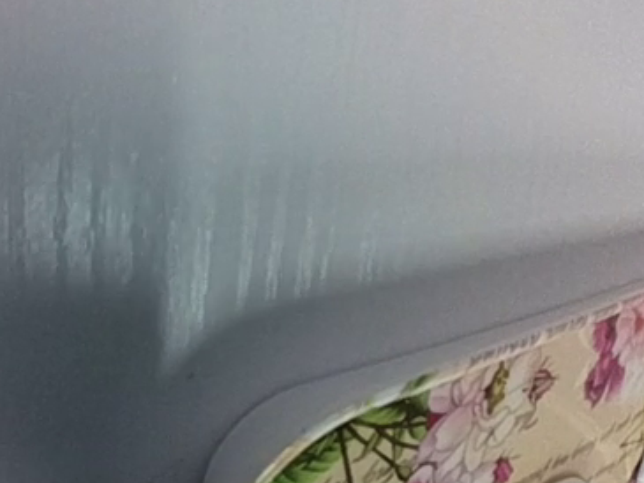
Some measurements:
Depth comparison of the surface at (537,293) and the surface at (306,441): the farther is the surface at (537,293).
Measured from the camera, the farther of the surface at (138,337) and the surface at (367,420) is the surface at (367,420).
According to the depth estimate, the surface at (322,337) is 8.7 centimeters from the camera.
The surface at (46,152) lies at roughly 5.9 centimeters from the camera.
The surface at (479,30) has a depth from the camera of 8.9 centimeters.
